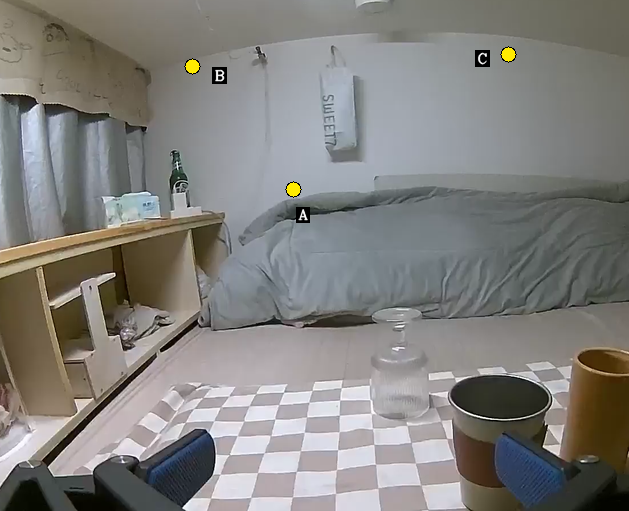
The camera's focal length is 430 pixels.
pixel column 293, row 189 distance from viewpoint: 1.57 meters
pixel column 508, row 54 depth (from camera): 1.44 meters
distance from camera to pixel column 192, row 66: 1.56 meters
